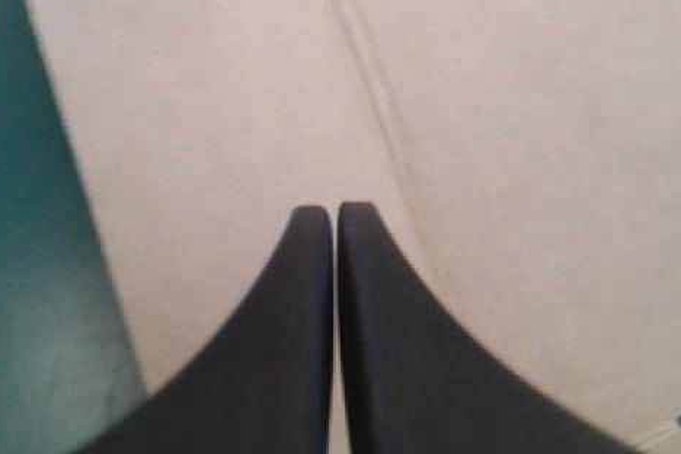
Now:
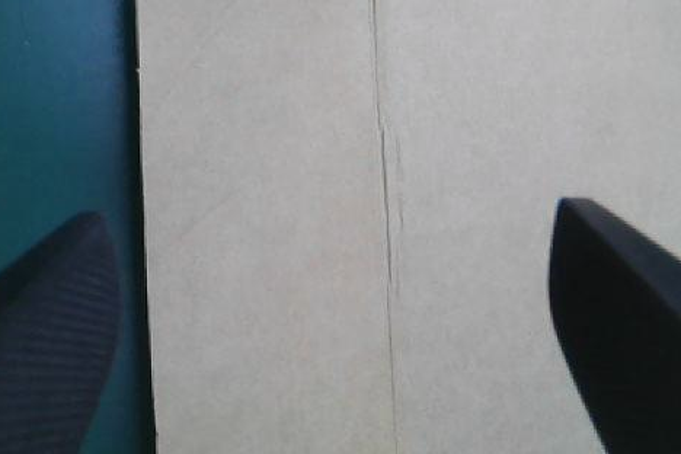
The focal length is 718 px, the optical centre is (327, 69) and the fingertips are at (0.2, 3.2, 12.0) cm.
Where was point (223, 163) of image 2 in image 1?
[149, 81]
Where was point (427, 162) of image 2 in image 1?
[399, 18]
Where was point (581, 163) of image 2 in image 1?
out of view
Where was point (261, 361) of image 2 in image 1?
[245, 263]
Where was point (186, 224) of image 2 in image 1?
[121, 146]
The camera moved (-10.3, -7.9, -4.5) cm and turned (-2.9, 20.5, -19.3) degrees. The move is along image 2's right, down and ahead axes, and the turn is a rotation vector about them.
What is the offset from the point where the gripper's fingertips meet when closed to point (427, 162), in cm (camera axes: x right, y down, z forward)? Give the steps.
Match in image 1: (399, 18)
Lens distortion: small
Without the rotation = (399, 18) rotated by (2.9, -20.5, 19.3) degrees = (162, -37)
Parallax in x = 162 - 427 = -265 px
Pixels from centre = 162 - 327 = -165 px
Depth = (focal length · move right - pixels from centre · move ahead) / parallax = (718 · (-10.3) - (-165) · (-4.5)) / (-265) = (-7395.4 - 742.5) / (-265) = -8137.9 / (-265) = 30.7 cm
Right of the camera = (x - centre x) · depth / focal length = (427 - 327) · 30.7 / 718 = 4.3 cm
Down from the camera = (y - centre y) · depth / focal length = (162 - 69) · 30.7 / 718 = 4.0 cm
Offset = (right, down, depth) - fingertips = (4.3, 4.0, 30.7) - (0.2, 3.2, 12.0) = (4.1, 0.8, 18.7) cm
Is that point where the fingertips would close? no
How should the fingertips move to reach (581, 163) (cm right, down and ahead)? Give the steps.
Match in image 1: out of view, so can't triangulate
Estimated depth ≈ 33.6 cm
Right of the camera = (x - centre x) · depth / focal length = (581 - 327) · 33.6 / 718 = 11.9 cm
Down from the camera = (y - centre y) · depth / focal length = (163 - 69) · 33.6 / 718 = 4.4 cm
Offset = (right, down, depth) - fingertips = (11.9, 4.4, 33.6) - (0.2, 3.2, 12.0) = (11.7, 1.2, 21.6) cm
Is that point where the fingertips would close? no
